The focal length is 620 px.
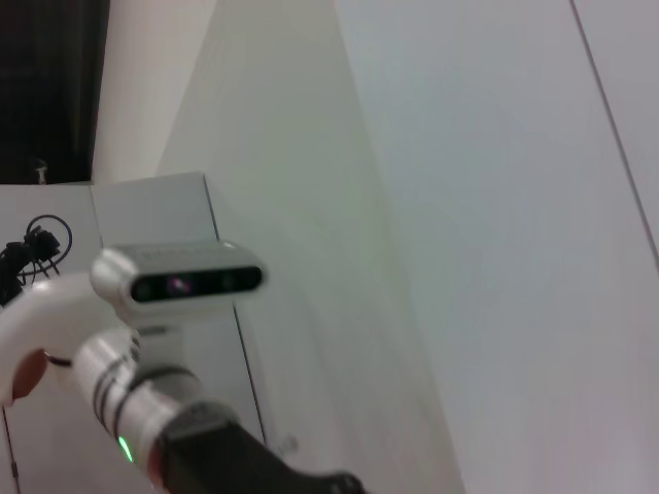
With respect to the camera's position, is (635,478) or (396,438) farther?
(396,438)

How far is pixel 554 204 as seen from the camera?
59.5 cm

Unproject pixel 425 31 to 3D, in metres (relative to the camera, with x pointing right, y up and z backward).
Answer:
(0.103, 0.251, -0.723)

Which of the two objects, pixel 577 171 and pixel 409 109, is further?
pixel 409 109

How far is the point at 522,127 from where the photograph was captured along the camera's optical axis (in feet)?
2.015

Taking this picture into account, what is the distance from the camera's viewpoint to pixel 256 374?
66.49 inches

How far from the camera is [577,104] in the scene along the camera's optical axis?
0.557 m

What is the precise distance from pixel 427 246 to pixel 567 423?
0.861 feet

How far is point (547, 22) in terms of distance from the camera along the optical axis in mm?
573

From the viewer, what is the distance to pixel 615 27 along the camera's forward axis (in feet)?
1.696

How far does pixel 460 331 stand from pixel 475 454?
150 mm

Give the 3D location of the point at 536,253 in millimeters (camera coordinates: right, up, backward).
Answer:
(200, -5, -626)

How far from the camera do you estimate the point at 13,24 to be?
3140 mm

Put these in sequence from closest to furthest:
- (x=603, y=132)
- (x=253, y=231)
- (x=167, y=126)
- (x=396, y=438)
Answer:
(x=603, y=132), (x=396, y=438), (x=253, y=231), (x=167, y=126)

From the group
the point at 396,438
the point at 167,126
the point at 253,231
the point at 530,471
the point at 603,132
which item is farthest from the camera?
the point at 167,126

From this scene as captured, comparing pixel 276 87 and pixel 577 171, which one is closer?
pixel 577 171

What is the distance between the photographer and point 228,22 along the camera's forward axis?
148.7 centimetres

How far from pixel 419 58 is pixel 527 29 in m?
0.170

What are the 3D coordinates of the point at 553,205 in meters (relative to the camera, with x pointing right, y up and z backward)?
(0.206, 0.041, -0.597)

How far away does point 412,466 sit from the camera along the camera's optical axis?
1.067 meters

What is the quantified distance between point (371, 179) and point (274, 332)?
2.063ft

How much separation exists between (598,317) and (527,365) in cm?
12.1

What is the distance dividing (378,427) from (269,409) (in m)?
0.568
